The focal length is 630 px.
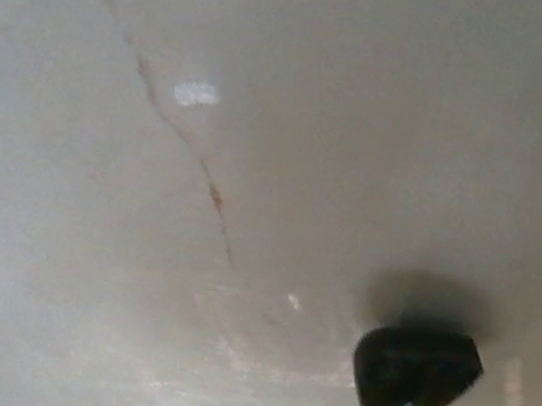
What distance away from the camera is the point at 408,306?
0.080 m

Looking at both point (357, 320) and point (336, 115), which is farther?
point (357, 320)

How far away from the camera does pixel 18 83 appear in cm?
7.4

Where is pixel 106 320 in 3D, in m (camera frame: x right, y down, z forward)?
(-0.026, 0.019, 0.103)

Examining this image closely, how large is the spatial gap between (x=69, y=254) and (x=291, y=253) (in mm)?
35

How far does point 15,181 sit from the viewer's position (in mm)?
86

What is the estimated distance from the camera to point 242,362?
0.100 m

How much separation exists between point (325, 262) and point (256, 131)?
0.79 inches

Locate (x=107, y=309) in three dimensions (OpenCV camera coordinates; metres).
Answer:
(-0.025, 0.017, 0.100)

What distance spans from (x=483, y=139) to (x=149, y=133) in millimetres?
36

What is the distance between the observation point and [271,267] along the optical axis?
0.270 feet

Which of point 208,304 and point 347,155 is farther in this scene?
point 208,304

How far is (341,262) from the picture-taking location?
0.255ft

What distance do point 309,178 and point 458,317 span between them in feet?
0.090

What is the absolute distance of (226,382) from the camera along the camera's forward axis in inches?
4.17

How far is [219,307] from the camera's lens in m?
0.091

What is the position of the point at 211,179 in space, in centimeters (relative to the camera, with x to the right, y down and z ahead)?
(-0.7, -0.3, 7.5)

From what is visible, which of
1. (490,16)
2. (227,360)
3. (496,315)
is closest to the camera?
(490,16)

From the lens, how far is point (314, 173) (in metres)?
0.070

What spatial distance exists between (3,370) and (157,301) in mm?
51

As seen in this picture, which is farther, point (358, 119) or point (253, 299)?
point (253, 299)

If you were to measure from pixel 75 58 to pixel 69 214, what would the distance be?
0.083ft

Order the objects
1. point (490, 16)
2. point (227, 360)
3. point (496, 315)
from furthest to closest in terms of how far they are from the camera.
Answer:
point (227, 360), point (496, 315), point (490, 16)
